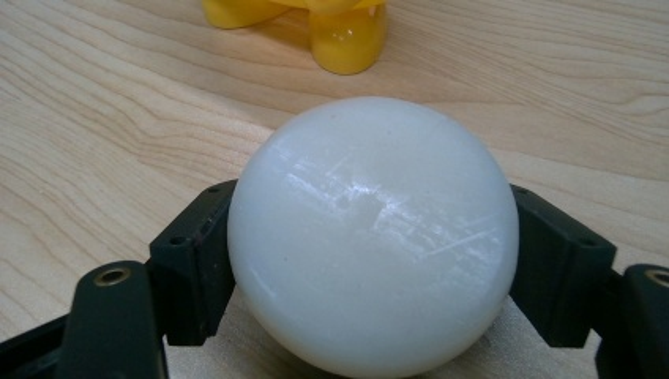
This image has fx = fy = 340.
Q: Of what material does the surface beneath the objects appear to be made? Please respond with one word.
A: Wood
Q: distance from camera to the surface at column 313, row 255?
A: ~0.066m.
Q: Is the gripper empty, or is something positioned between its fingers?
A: The gripper is not empty, as a round white object is positioned between its fingers.
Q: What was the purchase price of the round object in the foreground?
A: The photo cannot show this.
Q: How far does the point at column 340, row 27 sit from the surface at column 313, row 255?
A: ~0.097m.
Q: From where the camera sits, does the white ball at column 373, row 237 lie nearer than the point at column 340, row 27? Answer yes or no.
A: Yes.
